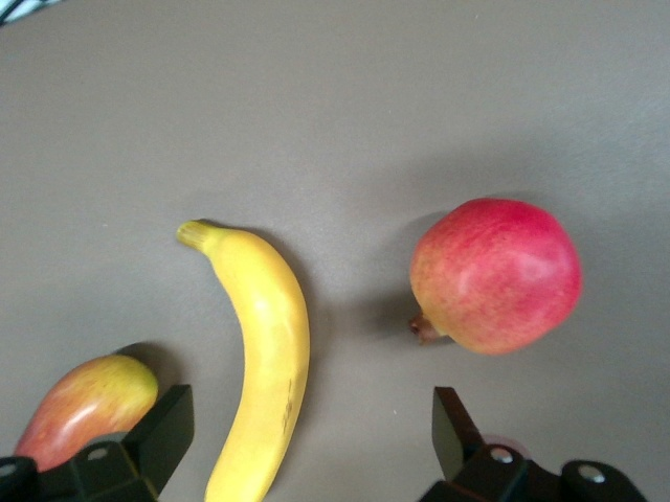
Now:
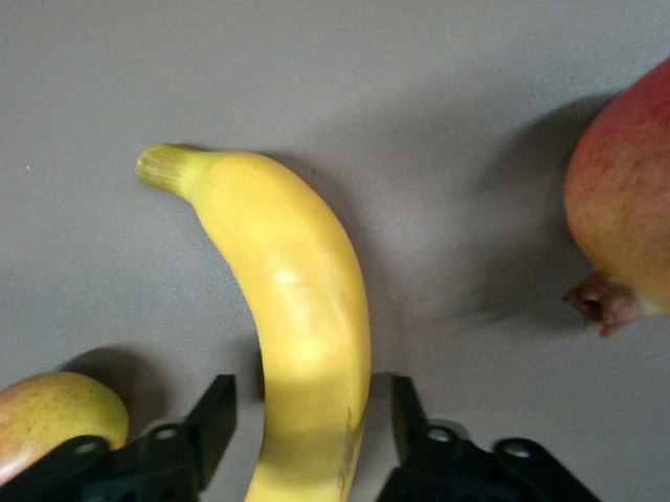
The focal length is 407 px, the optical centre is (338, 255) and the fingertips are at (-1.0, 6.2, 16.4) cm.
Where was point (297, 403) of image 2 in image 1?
[262, 376]
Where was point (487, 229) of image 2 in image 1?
[382, 281]
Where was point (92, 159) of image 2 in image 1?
[147, 223]
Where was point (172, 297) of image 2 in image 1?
[190, 312]
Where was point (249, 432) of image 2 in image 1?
[234, 392]
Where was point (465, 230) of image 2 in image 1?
[369, 281]
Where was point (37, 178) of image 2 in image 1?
[109, 232]
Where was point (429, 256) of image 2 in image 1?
[348, 295]
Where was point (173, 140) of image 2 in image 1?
[199, 216]
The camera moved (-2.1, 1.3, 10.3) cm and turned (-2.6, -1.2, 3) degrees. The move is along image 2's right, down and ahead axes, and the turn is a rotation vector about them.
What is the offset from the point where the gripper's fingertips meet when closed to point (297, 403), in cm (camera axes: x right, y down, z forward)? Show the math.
Match in image 1: (262, 376)
Lens distortion: small
Corrected for the turn = (262, 376) rotated by (2.6, 1.2, -3) degrees = (278, 359)
Disparity in y = 359 - 403 = -44 px
Pixels from centre = 359 - 255 = 104 px
Depth = (focal length * move down - pixels from centre * move ahead) / disparity = (407 * 1.3 - 104 * 10.3) / (-44) = (529.1 - 1071.2) / (-44) = -542.1 / (-44) = 12.3 cm
Right of the camera = (x - centre x) * depth / focal length = (297 - 338) * 12.3 / 407 = -1.2 cm
Down from the camera = (y - centre y) * depth / focal length = (403 - 255) * 12.3 / 407 = 4.5 cm
Offset = (right, down, depth) - fingertips = (-1.2, 4.5, 12.3) - (-1.0, 6.2, 16.4) = (-0.2, -1.7, -4.1) cm
Would closing now pinch that exact spot? no
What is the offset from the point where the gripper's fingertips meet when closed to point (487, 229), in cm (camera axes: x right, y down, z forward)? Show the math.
Match in image 1: (382, 281)
Lens distortion: small
Corrected for the turn = (382, 281) rotated by (2.6, 1.2, -3) degrees = (391, 260)
Disparity in x = 391 - 487 = -96 px
Pixels from centre = 391 - 338 = 53 px
Depth = (focal length * move right - pixels from centre * move ahead) / disparity = (407 * (-2.1) - 53 * 10.3) / (-96) = (-854.7 - 545.9) / (-96) = -1400.6 / (-96) = 14.6 cm
Right of the camera = (x - centre x) * depth / focal length = (487 - 338) * 14.6 / 407 = 5.3 cm
Down from the camera = (y - centre y) * depth / focal length = (229 - 255) * 14.6 / 407 = -0.9 cm
Offset = (right, down, depth) - fingertips = (5.3, -0.9, 14.6) - (-1.0, 6.2, 16.4) = (6.3, -7.1, -1.8) cm
Would closing now pinch that exact spot? no
